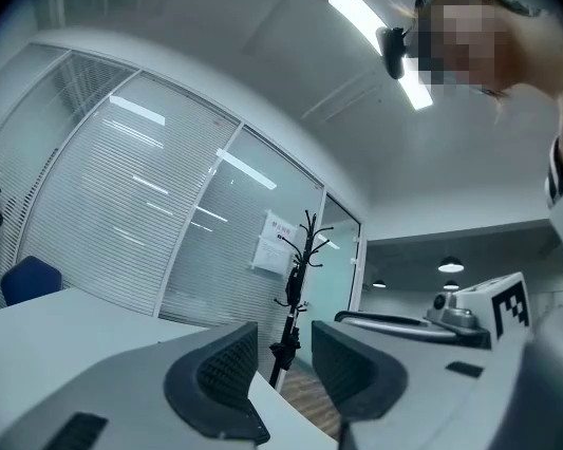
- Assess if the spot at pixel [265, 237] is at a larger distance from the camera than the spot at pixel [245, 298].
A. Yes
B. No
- A
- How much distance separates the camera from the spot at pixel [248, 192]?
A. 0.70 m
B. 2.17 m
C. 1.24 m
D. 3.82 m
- C
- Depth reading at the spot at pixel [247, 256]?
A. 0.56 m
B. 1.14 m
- B
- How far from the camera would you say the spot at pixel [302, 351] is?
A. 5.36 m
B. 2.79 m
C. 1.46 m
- C
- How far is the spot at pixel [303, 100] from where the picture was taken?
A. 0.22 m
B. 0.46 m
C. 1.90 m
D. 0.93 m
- C
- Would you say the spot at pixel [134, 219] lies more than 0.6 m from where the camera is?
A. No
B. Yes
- B
